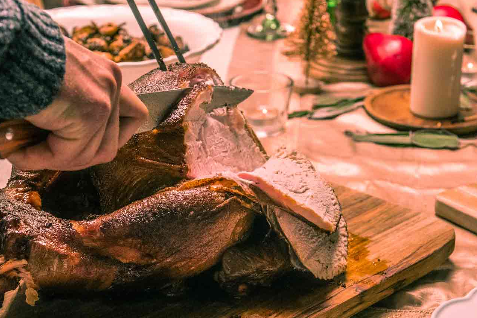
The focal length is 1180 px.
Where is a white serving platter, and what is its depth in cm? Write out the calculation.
Pixel: (119, 14)
Edge pixels: (46, 11), (219, 40)
Size in the image = sqrt((219 - 46)^2 + (40 - 11)^2) = 175 px
Physical size: about 24.1 cm
Distance from the camera = focal length * physical size / size in the image = 1180 * 24.1 / 175 = 162.5 cm
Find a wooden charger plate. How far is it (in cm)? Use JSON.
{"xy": [404, 118], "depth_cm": 155.0}
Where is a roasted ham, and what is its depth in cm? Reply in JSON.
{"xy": [149, 216], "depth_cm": 113.8}
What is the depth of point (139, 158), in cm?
120.3
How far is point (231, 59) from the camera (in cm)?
175.5
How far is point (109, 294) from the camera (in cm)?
116.9
